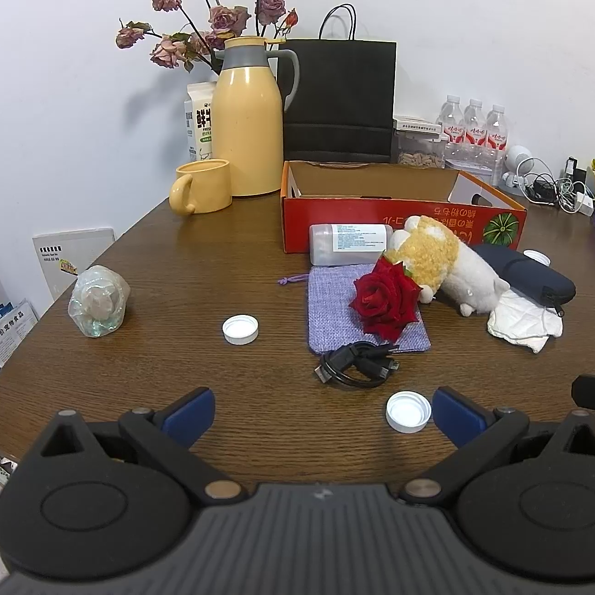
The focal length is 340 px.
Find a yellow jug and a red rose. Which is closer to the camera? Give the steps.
Yellow jug: pixel (248, 108), depth ~ 51.3 cm
Red rose: pixel (386, 300), depth ~ 24.8 cm
Depths: 24.8 < 51.3
Answer: red rose
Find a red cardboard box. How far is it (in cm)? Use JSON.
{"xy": [375, 205], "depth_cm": 37.6}
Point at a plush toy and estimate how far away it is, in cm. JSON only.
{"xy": [436, 259], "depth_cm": 26.7}
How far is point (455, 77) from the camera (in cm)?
66.2
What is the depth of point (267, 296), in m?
0.331
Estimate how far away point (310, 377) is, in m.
0.247
